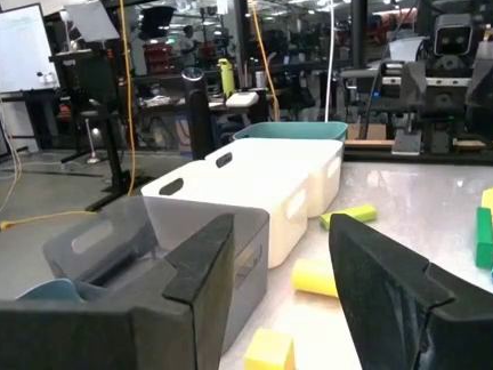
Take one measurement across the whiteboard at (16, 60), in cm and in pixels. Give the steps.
Real size ≈ 82.3 cm
Edges: (5, 12), (24, 90)
Size in pixels = √((24 - 5)² + (90 - 12)²) = 80 px
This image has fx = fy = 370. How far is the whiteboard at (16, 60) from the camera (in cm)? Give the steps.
Depth = focal length × real size / size in pixels = 370 × 82.3 / 80 = 380.6 cm
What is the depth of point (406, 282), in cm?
6.5
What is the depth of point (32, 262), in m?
2.22
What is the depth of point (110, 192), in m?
3.23
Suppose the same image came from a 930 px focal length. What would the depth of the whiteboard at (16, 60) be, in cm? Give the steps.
Depth = focal length × real size / size in pixels = 930 × 82.3 / 80 = 956.7 cm
